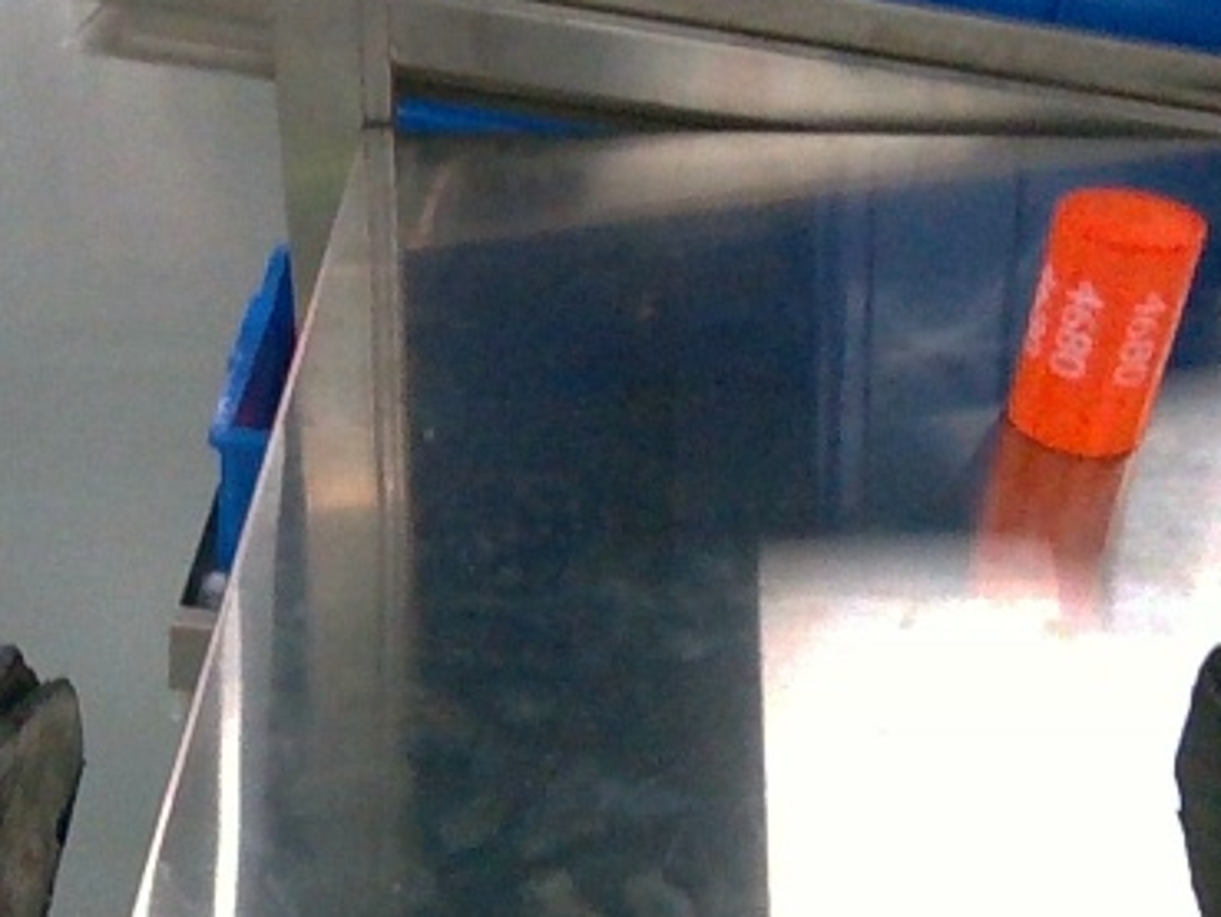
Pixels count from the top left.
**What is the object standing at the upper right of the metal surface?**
An orange cylinder, like a battery cell

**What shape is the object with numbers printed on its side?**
It is a cylinder.

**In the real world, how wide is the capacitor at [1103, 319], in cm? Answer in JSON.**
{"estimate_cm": 4.7}

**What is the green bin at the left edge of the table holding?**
The bin is blue, not green

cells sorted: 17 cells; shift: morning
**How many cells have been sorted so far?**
17 cells have been sorted so far.

